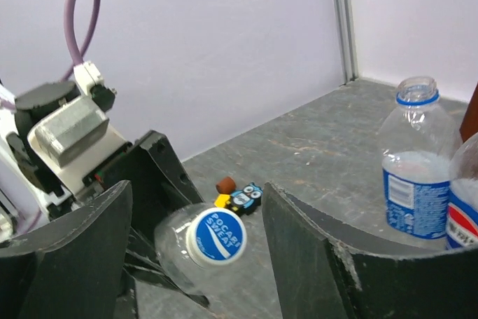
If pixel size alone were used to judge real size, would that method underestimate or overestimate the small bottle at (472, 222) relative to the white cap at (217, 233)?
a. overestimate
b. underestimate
b
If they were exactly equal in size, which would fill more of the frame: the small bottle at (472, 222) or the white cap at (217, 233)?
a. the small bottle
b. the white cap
b
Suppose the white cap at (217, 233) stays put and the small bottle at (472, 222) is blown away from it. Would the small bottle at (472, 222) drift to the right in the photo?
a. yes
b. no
a
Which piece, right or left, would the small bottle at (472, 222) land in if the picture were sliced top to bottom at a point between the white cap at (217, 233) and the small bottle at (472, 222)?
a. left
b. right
b
